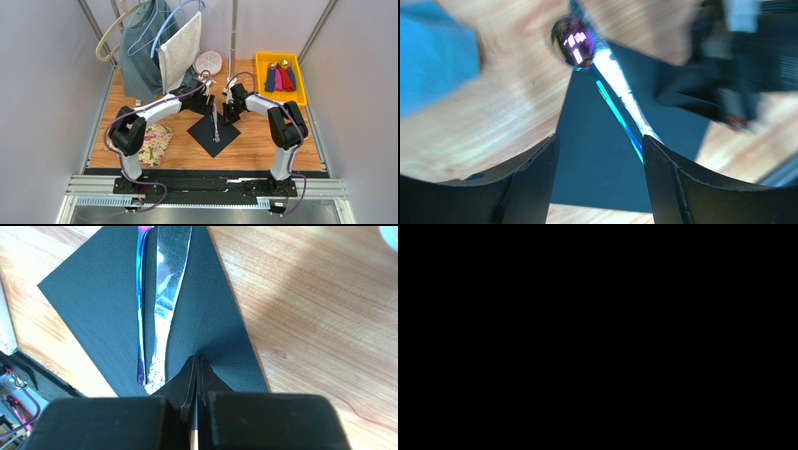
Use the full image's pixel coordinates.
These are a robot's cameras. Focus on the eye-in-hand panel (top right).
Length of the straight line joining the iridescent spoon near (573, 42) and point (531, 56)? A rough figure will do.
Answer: 5 centimetres
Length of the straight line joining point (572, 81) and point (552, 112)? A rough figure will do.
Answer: 4 centimetres
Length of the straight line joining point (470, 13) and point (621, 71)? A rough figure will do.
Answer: 15 centimetres
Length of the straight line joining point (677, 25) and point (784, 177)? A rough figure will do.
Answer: 33 centimetres
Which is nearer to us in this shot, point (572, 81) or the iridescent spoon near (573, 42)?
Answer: I'd say the iridescent spoon near (573, 42).
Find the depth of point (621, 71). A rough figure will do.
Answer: Its depth is about 22 centimetres.
